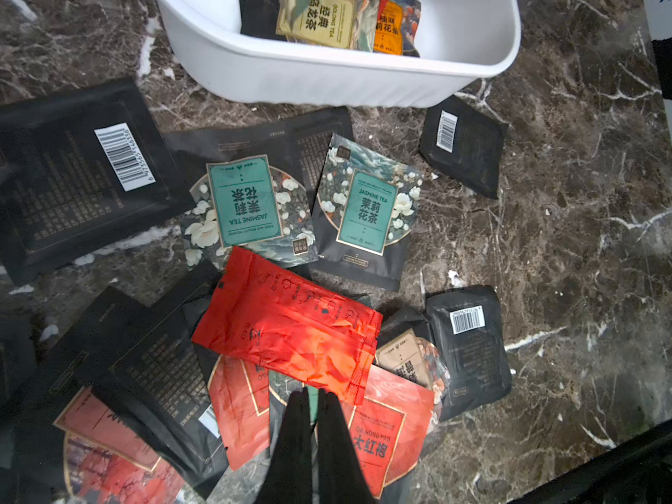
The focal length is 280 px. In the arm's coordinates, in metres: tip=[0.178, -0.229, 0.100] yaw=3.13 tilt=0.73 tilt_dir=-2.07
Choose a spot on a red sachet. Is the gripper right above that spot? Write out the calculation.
Red sachet: pixel (288, 322)
Where the gripper would land: (277, 363)
Offset right in the picture ~ 0.006 m
Offset up in the picture ~ 0.020 m
Picture right, in the arm's axes = (cos(yaw), sin(yaw)) = (cos(3.13), sin(3.13)) = (-1.000, 0.012)
Picture up, in the arm's axes = (-sin(yaw), cos(yaw)) = (-0.012, -1.000)
Move = offset right * picture right + offset up * picture up = 0.006 * (-1.000, 0.012) + 0.020 * (-0.012, -1.000) = (-0.006, -0.020) m
Goal = tip + move = (0.178, -0.229) + (-0.006, -0.020) = (0.172, -0.249) m
Distance to move = sqrt((-0.006)**2 + (-0.020)**2) = 0.021 m
Lined up (within 0.02 m)? 0.021 >= 0.02, so no
